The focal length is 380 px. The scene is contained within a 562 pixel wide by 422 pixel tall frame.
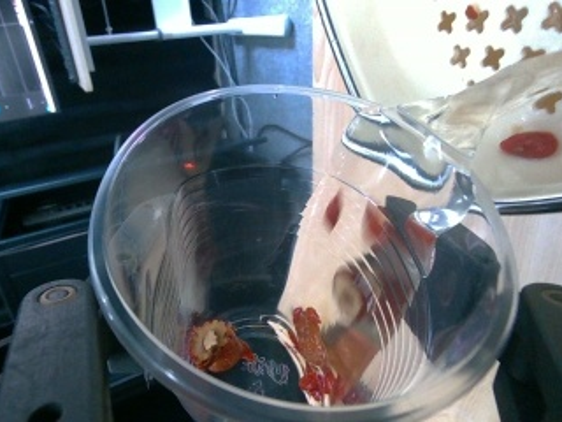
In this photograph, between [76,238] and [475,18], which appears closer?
[475,18]

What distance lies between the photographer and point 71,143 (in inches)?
66.43

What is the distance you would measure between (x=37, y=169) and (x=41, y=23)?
650mm

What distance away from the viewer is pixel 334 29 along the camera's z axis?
0.14 meters

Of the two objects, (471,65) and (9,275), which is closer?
(471,65)

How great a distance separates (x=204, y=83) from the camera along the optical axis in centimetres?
196.1

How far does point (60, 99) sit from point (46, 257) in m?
0.74

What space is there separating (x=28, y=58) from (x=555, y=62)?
1.67 m

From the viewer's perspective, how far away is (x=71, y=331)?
60 millimetres

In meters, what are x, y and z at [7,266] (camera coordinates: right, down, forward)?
(-0.934, 0.190, 1.217)

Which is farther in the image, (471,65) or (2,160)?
(2,160)

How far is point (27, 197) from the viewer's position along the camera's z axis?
1.45 m

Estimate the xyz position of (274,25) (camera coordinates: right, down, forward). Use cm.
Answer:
(-2.5, -70.8, 145.0)

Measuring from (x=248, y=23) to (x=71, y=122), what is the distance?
2.978 ft

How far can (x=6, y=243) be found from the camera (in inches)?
47.32

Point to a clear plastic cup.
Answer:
(299,255)

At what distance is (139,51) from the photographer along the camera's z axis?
1.69 metres

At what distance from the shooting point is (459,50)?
13.2cm
